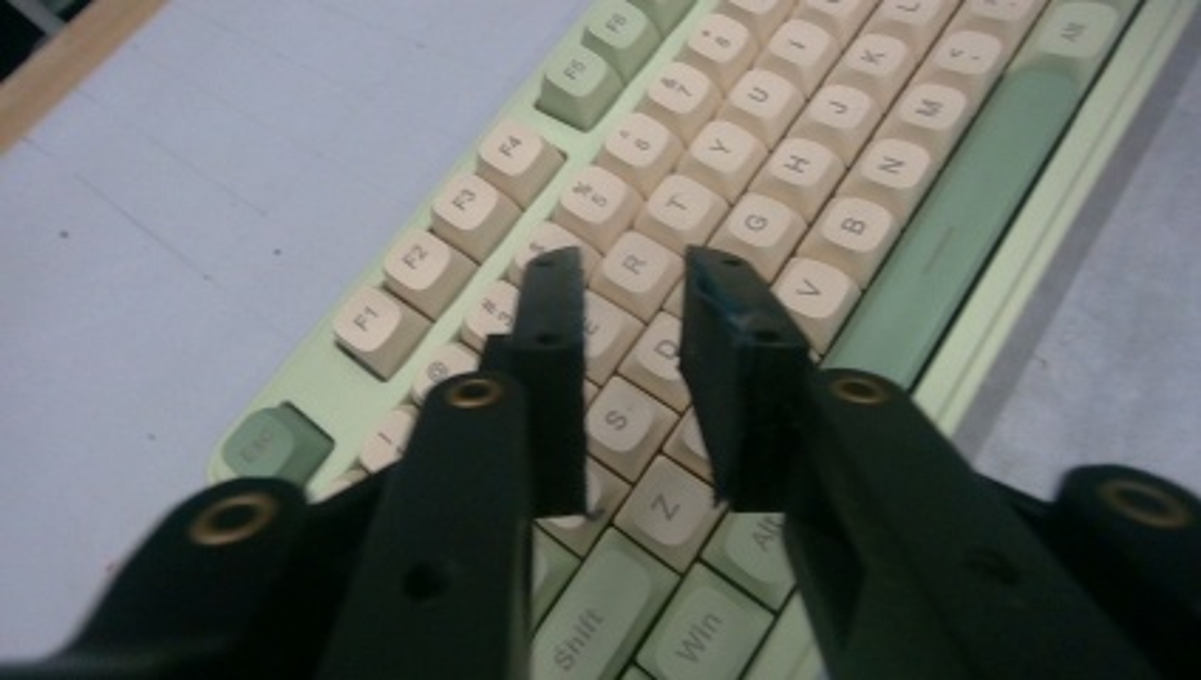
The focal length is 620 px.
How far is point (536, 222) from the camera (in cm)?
15.6
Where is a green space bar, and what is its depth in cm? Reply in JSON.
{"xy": [910, 301], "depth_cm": 13.1}
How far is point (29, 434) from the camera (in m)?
0.207
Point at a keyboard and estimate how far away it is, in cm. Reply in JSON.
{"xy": [856, 140], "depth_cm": 15.0}
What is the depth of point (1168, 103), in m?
0.165
